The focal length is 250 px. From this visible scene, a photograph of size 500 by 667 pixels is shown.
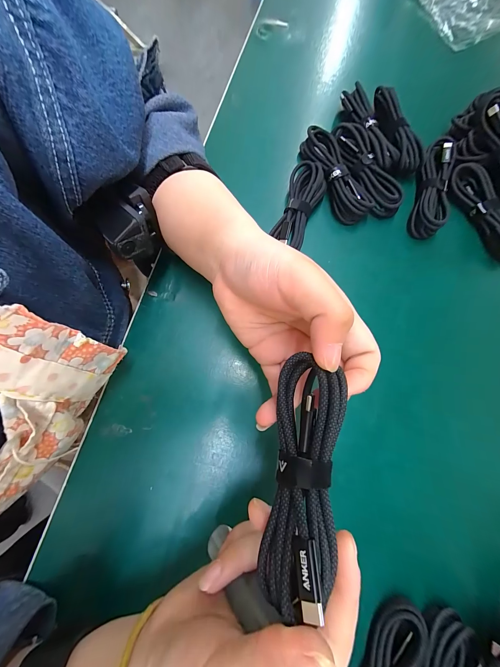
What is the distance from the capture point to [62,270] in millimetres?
149

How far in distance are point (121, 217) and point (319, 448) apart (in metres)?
0.193

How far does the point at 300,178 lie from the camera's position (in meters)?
0.264

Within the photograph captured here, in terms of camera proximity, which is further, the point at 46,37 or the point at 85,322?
the point at 85,322

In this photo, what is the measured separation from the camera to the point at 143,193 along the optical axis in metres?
0.182

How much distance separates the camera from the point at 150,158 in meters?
0.191

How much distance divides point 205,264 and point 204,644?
0.197 m

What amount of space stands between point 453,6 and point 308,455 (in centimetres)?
61.9

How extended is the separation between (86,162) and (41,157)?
22 millimetres

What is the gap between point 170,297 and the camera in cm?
24.3

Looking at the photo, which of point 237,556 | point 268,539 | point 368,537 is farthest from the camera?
point 368,537

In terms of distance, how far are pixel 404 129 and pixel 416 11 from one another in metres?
0.250

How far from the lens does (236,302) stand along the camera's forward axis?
0.521 ft

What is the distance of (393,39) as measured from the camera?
33.9 cm

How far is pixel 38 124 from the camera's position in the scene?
0.124 metres

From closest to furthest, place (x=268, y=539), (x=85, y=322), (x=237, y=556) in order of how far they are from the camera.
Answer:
(x=268, y=539)
(x=237, y=556)
(x=85, y=322)

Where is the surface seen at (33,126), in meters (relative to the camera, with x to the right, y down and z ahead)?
(-0.108, -0.103, 0.123)

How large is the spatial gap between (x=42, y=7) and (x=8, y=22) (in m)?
0.021

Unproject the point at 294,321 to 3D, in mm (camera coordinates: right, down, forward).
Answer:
(29, -7, 159)

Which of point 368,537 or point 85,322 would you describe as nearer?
point 85,322

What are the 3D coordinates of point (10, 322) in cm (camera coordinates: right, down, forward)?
(-11.7, -0.5, 12.0)

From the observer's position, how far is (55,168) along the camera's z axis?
0.457 ft
